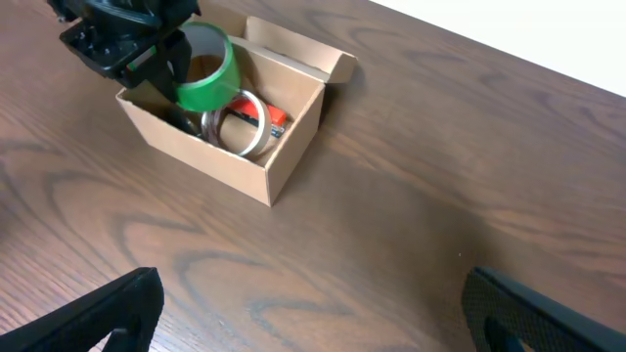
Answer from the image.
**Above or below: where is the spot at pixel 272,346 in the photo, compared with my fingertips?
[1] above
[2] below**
2

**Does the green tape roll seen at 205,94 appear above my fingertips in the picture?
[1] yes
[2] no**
1

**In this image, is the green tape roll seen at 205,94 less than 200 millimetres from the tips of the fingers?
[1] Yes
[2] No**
2

